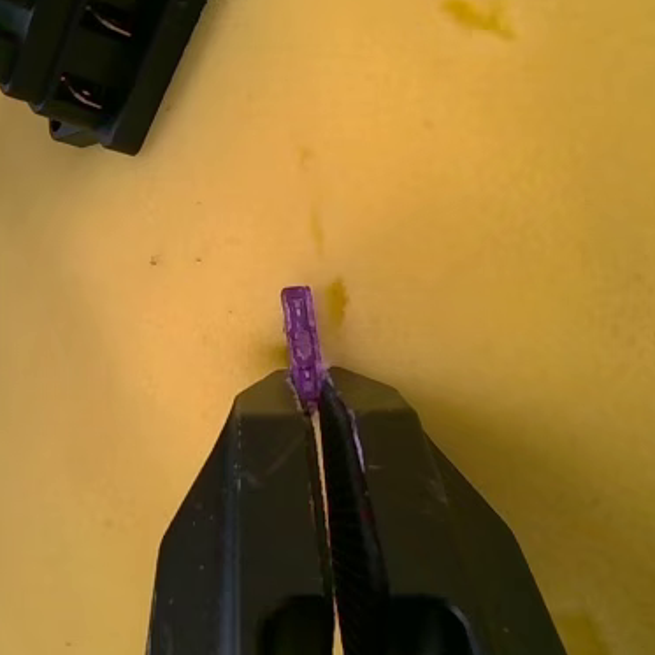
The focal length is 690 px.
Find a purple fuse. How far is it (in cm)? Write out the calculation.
Location: (297, 339)
Endpoints: (296, 287), (312, 411)
Span in the image = sqrt((312 - 296)^2 + (411 - 287)^2) = 125 px
Actual span: about 1.8 cm
Distance = focal length * actual span / span in the image = 690 * 1.8 / 125 = 9.9 cm
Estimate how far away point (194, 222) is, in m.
0.129
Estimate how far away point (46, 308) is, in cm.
17.0
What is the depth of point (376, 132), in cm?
9.9
